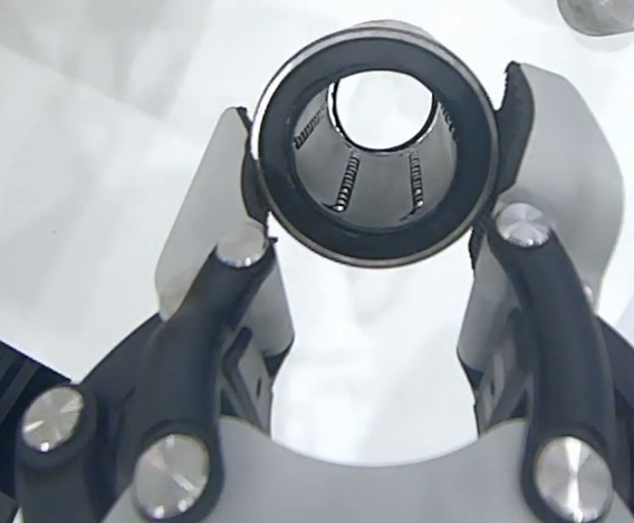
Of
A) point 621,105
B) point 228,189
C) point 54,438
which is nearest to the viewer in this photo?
point 54,438

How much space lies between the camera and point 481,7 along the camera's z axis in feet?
0.697

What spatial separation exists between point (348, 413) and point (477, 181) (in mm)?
217

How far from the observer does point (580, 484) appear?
0.061 meters

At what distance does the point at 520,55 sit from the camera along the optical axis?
217mm

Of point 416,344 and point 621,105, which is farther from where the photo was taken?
point 416,344

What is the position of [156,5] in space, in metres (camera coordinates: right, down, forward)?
(-0.080, -0.120, 0.243)

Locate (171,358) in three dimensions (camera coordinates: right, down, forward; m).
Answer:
(-0.020, 0.013, 0.082)

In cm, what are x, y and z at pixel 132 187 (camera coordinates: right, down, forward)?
(-9.3, -3.7, 27.8)

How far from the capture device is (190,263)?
0.317 feet

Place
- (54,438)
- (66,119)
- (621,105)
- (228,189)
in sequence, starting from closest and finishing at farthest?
(54,438), (228,189), (621,105), (66,119)

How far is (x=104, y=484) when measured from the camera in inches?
3.22

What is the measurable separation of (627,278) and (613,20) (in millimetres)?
126

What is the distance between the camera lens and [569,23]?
0.670 ft

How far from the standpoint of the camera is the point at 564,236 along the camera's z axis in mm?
86

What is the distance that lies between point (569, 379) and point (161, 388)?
0.053 m

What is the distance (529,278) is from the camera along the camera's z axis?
0.263 ft

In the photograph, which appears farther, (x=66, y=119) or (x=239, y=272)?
(x=66, y=119)

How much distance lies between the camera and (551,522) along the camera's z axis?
0.198 ft

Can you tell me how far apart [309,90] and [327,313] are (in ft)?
0.613

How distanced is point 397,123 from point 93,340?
0.638ft

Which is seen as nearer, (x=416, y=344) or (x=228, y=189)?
(x=228, y=189)

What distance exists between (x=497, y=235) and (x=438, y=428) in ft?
0.730
